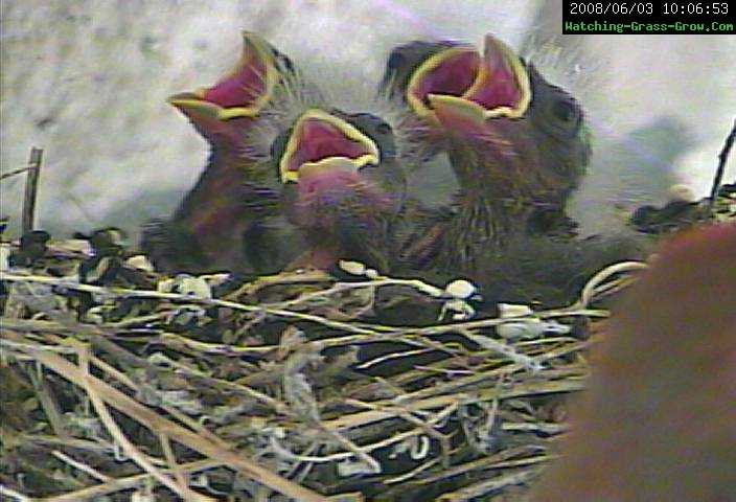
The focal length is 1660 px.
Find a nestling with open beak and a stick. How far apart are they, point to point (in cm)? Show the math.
Nestling with open beak: pixel (225, 167), depth ≈ 22.1 cm
Stick: pixel (31, 188), depth ≈ 23.0 cm
Offset in the image plane ≈ 2.8 cm
Depth offset = 23.0 − 22.1 = 0.9 cm
Distance = √(offset in the image plane² + depth offset²) = √(2.8² + 0.9²) = 2.9 cm
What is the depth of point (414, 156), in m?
0.215
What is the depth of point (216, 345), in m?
0.221
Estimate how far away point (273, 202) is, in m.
0.220
